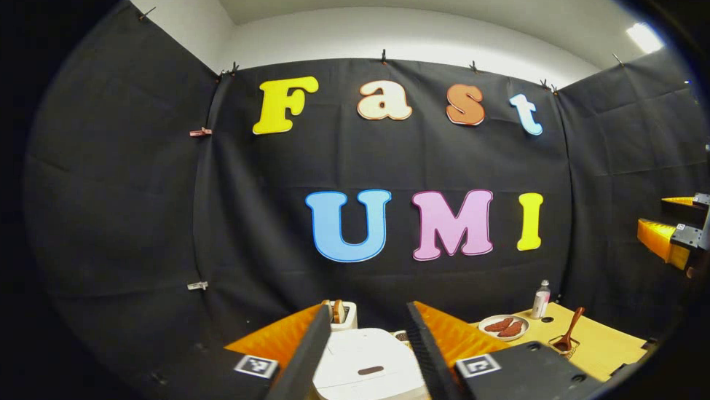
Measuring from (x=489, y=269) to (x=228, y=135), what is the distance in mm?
1324

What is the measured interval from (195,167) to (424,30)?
1.467 meters

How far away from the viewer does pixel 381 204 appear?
88.6 centimetres

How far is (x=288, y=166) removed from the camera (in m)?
0.898

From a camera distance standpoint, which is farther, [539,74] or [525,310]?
[539,74]

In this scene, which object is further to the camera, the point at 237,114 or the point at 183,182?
the point at 237,114

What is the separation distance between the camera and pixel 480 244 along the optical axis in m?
0.839

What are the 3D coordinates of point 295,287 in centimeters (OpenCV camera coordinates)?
(-25.0, 40.8, 87.8)

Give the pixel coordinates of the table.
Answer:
[598,347]

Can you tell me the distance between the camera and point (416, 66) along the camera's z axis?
0.918 m

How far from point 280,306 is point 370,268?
1.472ft

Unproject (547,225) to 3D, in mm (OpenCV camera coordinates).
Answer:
(920, 140, 830)

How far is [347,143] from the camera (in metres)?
0.904

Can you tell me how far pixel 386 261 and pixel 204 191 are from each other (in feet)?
2.736

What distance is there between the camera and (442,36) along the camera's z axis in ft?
3.156

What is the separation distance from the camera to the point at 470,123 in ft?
2.919

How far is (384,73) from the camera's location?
36.36 inches
